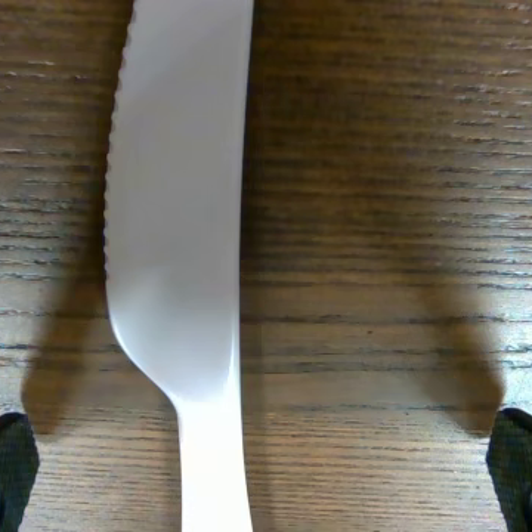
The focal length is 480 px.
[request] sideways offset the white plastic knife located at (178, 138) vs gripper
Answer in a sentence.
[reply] My estimate is 0.012 meters left.
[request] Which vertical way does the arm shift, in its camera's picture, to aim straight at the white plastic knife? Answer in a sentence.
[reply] Shift up, then it points at the white plastic knife.
